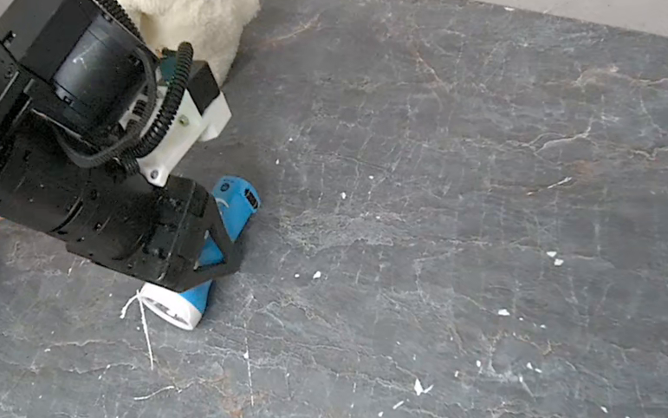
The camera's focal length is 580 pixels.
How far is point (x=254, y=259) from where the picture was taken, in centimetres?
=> Approx. 46.3 cm
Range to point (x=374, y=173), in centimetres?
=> Approx. 47.9 cm
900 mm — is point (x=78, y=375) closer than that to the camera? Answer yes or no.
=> Yes
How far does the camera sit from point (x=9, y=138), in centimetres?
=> Approx. 27.1 cm
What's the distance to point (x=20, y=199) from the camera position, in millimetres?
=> Approx. 287 mm
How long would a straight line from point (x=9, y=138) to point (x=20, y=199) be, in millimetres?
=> Approx. 31 mm
